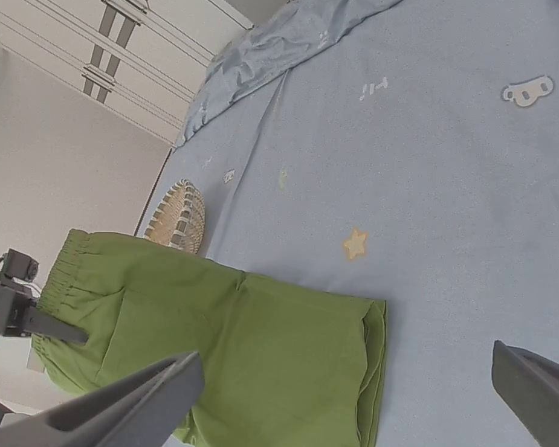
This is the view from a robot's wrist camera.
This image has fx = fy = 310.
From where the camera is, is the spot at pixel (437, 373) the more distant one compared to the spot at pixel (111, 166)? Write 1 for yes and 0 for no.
0
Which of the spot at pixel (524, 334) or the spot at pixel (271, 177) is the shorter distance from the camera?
Looks like the spot at pixel (524, 334).
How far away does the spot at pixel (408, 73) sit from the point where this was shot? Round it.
Its depth is about 37 cm.
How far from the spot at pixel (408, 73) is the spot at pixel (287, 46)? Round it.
Just about 44 cm.
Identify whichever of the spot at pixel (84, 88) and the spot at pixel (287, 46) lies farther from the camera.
Probably the spot at pixel (84, 88).
